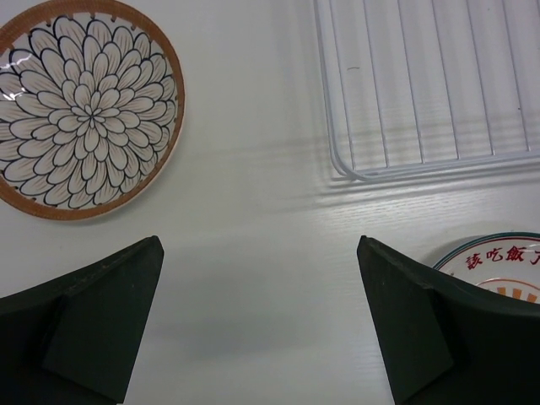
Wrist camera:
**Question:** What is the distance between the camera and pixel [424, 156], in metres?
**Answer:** 0.303 m.

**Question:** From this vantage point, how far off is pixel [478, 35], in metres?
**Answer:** 0.311 m.

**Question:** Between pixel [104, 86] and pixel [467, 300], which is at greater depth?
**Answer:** Pixel [104, 86].

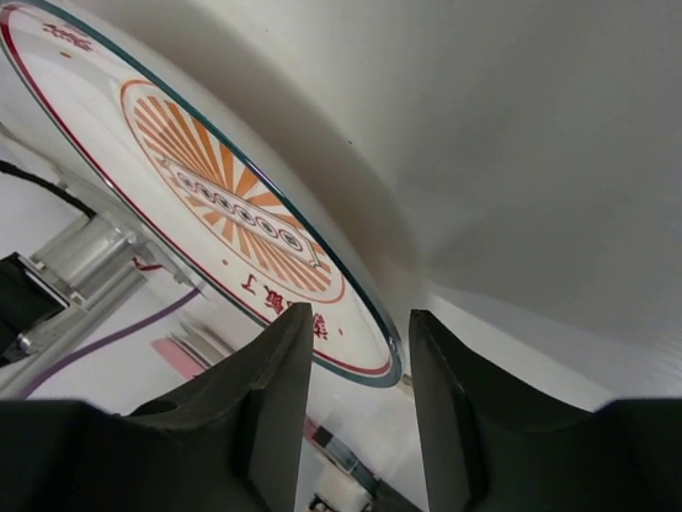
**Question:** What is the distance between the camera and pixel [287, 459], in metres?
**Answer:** 0.107 m.

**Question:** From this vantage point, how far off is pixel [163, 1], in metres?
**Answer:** 0.129 m.

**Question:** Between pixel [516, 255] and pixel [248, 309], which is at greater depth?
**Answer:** Pixel [248, 309].

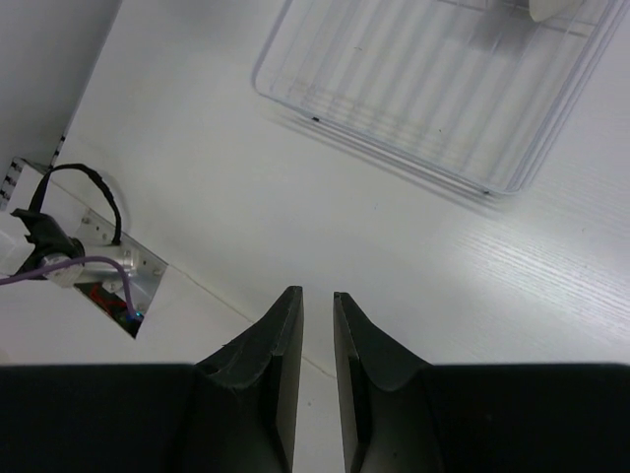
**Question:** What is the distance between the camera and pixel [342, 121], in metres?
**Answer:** 0.499 m.

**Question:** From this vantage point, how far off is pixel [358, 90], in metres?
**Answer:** 0.494 m.

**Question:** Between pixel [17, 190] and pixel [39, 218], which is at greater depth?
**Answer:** Pixel [17, 190].

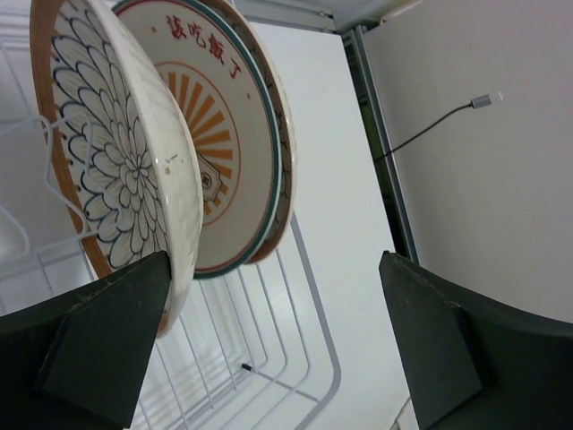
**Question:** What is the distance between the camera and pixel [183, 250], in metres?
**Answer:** 0.142 m.

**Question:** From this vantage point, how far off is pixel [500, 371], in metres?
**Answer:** 0.065 m.

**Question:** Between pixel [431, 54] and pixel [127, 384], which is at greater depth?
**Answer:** Pixel [431, 54].

